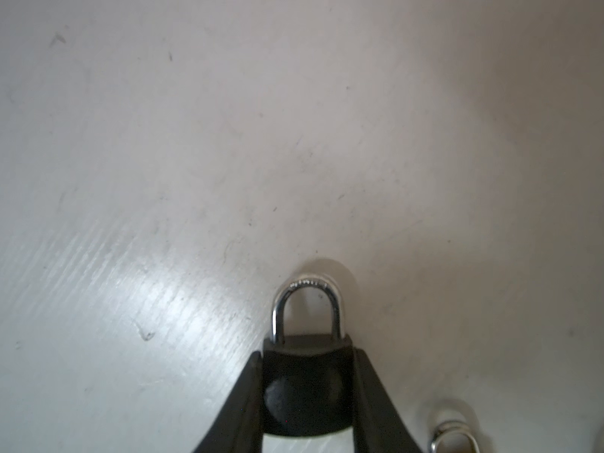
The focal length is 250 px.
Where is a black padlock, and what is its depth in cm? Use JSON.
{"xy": [308, 362], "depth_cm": 8.5}
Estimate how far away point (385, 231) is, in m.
0.096
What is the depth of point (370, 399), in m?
0.070
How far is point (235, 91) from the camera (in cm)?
9.1
